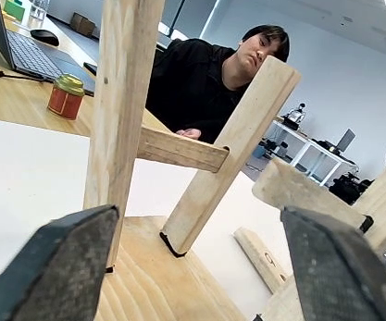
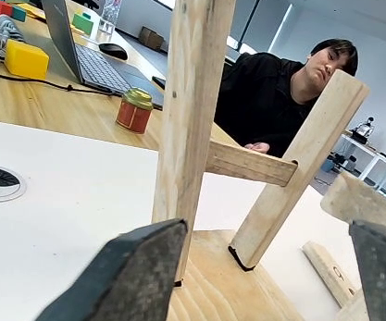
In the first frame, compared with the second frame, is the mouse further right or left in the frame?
left
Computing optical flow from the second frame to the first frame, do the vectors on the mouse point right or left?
left
